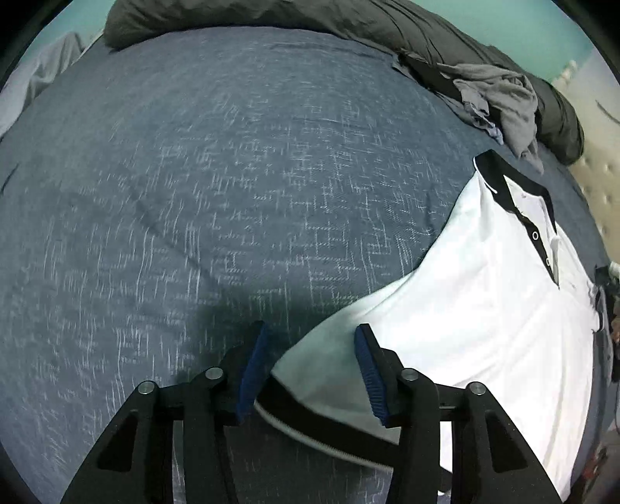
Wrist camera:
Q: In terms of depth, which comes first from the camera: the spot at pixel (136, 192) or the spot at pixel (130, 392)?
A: spot at pixel (130, 392)
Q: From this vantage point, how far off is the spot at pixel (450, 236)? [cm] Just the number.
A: 15.7
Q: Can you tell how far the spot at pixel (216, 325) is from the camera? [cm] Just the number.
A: 11.4
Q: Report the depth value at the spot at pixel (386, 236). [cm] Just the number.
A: 16.0
